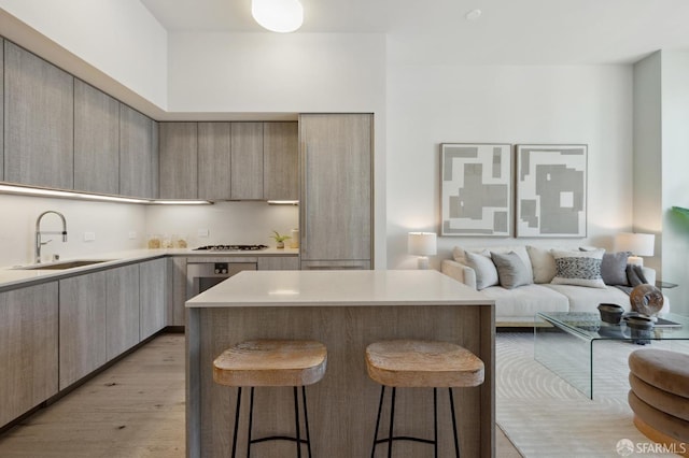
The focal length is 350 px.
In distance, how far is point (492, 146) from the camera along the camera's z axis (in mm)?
4387

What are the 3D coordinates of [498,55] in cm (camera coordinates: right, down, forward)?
(181, -204, 411)

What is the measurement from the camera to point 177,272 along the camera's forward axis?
361cm

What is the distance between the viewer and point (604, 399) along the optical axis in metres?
2.39

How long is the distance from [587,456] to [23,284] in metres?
3.19

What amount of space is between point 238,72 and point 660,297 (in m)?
4.07

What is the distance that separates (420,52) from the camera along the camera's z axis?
4020 millimetres

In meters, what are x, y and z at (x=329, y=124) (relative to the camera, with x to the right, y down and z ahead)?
(-0.15, -1.05, 3.52)

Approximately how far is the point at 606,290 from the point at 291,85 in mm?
3813

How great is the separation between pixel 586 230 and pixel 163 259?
16.3 feet

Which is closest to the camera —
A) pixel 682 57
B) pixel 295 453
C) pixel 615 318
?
pixel 295 453

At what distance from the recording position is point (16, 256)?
2566 mm

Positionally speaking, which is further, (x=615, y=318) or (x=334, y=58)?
(x=334, y=58)

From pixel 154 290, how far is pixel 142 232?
1.05m

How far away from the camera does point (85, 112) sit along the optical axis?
2.78 meters

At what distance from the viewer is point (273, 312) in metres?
1.66

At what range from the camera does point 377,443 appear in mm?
1640

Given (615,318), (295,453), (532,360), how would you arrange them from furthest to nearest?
(532,360)
(615,318)
(295,453)

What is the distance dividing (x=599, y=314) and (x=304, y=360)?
281 centimetres

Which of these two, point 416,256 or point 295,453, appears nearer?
point 295,453

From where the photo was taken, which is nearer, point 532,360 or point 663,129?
point 532,360

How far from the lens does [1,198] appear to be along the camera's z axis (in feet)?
8.04

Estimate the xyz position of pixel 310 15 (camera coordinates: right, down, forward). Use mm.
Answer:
(-312, -1968, 3232)
